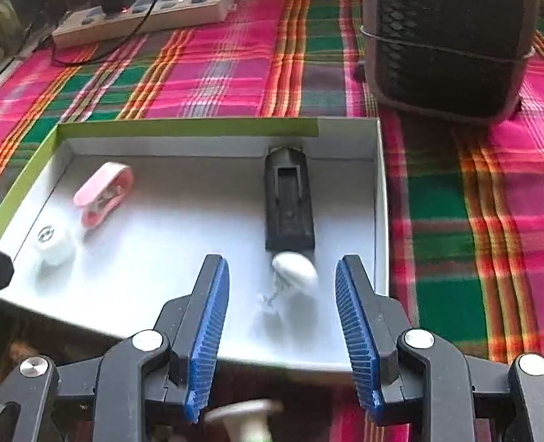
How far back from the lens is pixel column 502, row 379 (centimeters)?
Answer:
6.9 cm
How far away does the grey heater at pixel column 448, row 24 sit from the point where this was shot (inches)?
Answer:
7.7 in
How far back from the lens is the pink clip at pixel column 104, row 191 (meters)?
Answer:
0.230 m
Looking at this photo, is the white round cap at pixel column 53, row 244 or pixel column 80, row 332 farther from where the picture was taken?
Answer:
the white round cap at pixel column 53, row 244
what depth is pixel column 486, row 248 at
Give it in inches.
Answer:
7.7 in
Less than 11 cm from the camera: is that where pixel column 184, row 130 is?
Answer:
no
